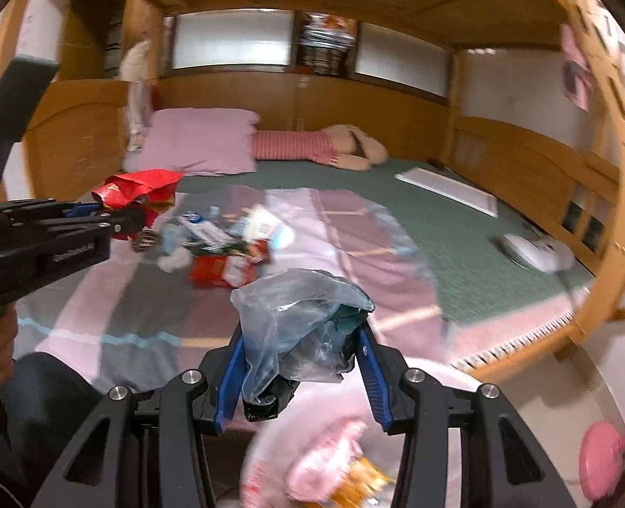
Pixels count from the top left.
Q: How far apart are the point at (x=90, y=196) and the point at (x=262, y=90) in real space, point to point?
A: Best guess: 1.092 meters.
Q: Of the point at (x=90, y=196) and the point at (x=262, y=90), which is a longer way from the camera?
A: Farther: the point at (x=262, y=90)
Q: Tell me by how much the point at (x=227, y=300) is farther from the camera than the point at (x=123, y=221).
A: It's 0.262 meters farther away.
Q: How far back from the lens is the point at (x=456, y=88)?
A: It's about 1.366 meters away.
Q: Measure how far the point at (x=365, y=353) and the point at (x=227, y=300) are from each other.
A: 0.342 meters
